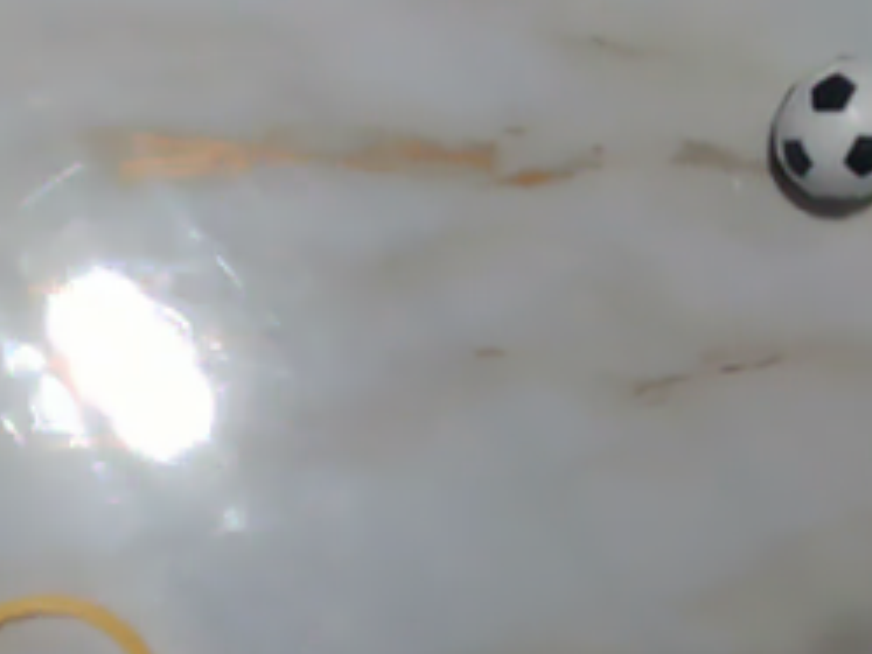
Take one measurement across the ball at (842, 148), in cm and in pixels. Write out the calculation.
Actual span ≈ 3.5 cm
Endpoints: (842, 61), (842, 204)
Span in pixels = 204 - 61 = 143 px
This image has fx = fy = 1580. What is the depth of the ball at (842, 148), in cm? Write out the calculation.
Depth = focal length × actual span / span in pixels = 1580 × 3.5 / 143 = 38.7 cm
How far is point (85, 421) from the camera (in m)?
0.406
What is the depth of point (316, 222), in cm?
41.2
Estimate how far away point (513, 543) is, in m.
0.419
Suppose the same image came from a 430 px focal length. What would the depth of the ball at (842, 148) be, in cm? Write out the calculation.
Depth = focal length × actual span / span in pixels = 430 × 3.5 / 143 = 10.5 cm
